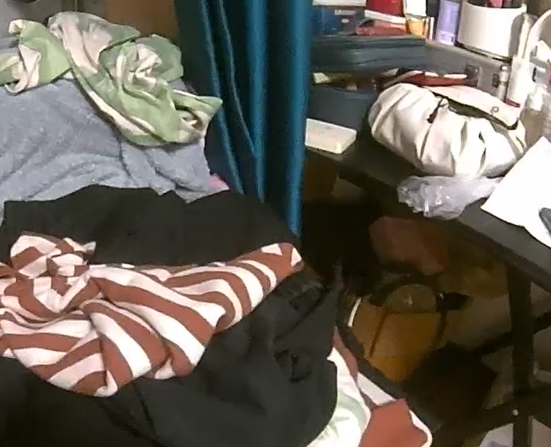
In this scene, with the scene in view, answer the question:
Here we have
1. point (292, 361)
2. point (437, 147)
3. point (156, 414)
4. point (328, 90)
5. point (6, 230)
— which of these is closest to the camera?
point (156, 414)

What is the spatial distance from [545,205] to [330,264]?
18.85 inches

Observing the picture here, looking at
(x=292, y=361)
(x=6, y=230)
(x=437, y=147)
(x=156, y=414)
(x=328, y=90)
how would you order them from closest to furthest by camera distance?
(x=156, y=414) < (x=292, y=361) < (x=6, y=230) < (x=437, y=147) < (x=328, y=90)

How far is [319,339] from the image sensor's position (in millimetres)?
499

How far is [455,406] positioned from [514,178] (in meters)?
0.678

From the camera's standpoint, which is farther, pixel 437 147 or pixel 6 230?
pixel 437 147

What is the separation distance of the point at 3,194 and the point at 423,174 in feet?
1.854

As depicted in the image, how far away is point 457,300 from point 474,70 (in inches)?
18.91

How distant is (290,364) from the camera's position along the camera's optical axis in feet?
1.452

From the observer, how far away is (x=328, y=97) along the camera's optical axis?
2.730ft

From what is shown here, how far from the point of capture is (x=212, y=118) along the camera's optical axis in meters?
0.755

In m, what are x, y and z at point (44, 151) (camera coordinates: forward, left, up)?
(0.628, 0.287, 0.101)

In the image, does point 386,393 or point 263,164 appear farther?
point 263,164

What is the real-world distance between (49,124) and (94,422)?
0.409 meters

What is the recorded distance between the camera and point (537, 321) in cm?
111.6

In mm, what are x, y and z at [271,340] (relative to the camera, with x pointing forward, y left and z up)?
(413, 3, -92)

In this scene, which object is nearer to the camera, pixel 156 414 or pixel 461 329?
pixel 156 414

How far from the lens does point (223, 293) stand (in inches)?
16.48

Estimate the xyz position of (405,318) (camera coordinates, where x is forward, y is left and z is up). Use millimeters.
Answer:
(1035, -264, -181)

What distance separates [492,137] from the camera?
27.71 inches

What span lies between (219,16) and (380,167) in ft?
0.980

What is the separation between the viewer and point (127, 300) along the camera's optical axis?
417mm

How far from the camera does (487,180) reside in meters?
0.703
